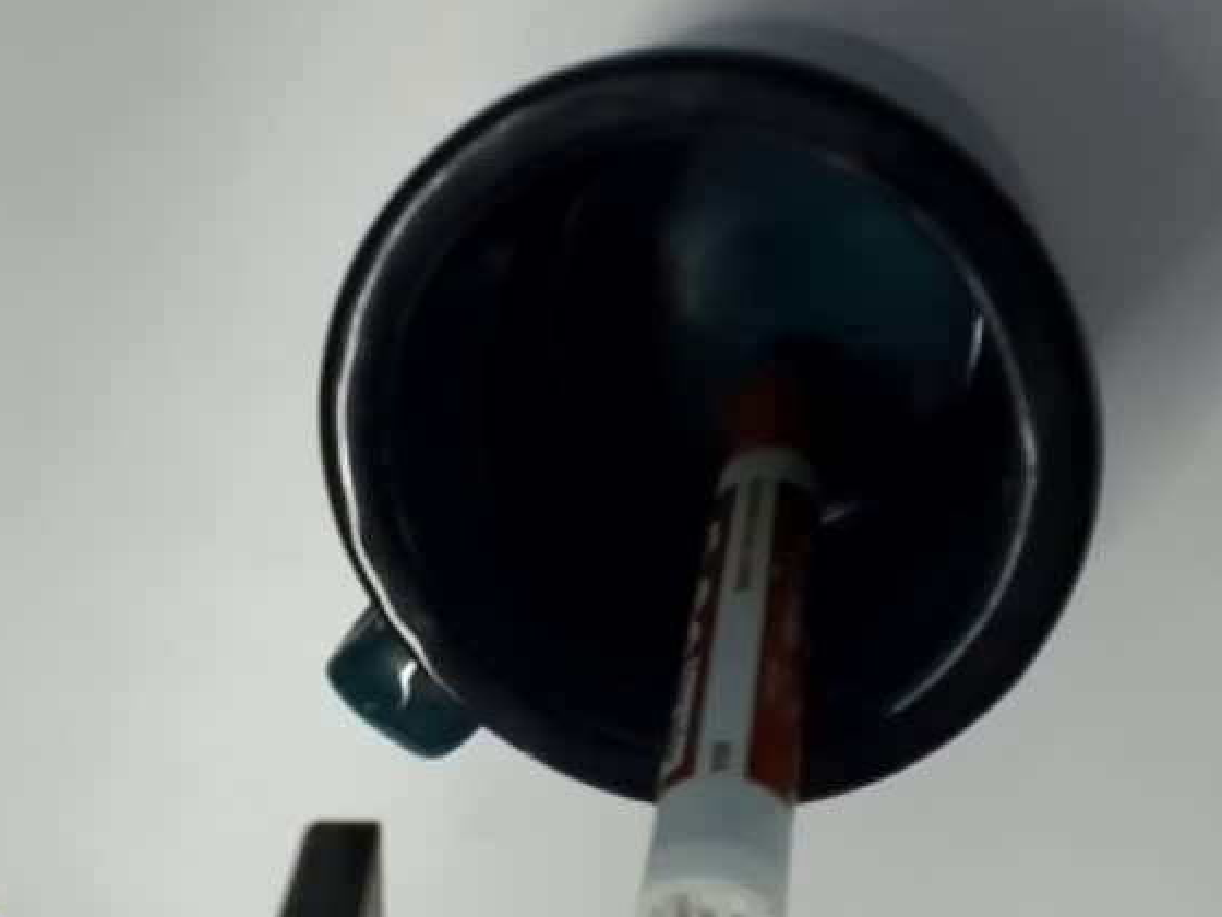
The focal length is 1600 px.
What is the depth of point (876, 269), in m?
0.272
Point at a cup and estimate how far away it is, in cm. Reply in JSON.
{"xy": [605, 365], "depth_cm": 29.0}
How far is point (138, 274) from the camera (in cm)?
31.8
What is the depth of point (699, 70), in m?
0.190
